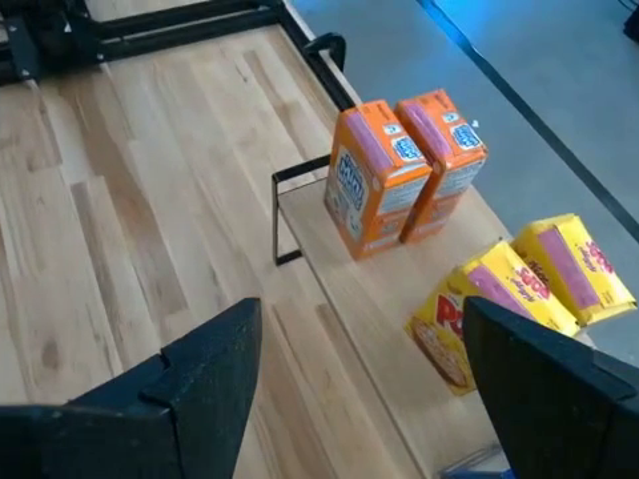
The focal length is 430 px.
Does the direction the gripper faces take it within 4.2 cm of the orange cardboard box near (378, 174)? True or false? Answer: true
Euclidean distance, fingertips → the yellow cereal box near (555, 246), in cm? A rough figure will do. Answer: 22 cm
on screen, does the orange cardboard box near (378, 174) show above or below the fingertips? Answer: above
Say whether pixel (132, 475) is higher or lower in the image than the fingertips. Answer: lower
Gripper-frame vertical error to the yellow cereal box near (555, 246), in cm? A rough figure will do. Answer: 5 cm down
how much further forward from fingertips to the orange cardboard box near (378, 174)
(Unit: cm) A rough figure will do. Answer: 20 cm
